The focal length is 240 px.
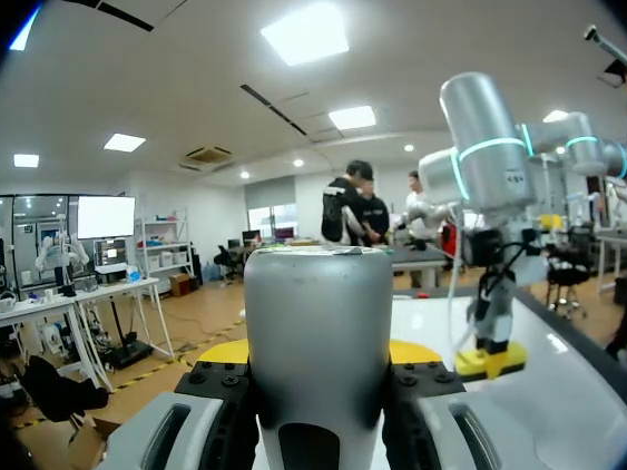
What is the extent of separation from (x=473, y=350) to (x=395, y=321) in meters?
0.314

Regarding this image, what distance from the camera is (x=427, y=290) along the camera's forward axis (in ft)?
2.592

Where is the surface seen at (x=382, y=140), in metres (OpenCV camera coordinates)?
(1.229, -1.706, 3.894)

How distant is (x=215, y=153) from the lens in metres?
3.844

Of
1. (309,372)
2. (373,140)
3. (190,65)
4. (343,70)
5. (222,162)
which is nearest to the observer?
(309,372)

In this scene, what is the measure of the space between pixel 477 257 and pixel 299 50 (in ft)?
6.913

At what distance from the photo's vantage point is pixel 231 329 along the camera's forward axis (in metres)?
2.382

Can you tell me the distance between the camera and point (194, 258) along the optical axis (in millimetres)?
4649

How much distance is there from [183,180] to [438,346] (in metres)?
5.462

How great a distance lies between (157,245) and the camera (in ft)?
12.301

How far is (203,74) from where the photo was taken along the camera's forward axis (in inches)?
68.00

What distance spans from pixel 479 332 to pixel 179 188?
546.2 centimetres

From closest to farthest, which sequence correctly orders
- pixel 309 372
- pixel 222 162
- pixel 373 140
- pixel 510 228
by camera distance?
1. pixel 309 372
2. pixel 510 228
3. pixel 373 140
4. pixel 222 162

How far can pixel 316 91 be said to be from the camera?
2.430 meters

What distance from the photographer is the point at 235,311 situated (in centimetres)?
299.9

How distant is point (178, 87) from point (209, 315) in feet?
9.199

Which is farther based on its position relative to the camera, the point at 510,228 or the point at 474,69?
the point at 474,69

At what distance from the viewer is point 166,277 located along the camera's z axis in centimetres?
402.1

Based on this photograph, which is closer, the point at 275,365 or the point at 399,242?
the point at 275,365

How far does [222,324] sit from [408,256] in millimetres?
2187

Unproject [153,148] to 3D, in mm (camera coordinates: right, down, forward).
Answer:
(-2641, -1420, 3030)

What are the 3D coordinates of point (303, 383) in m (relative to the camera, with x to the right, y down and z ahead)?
(-0.004, 0.048, 0.065)

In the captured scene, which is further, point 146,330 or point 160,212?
point 160,212
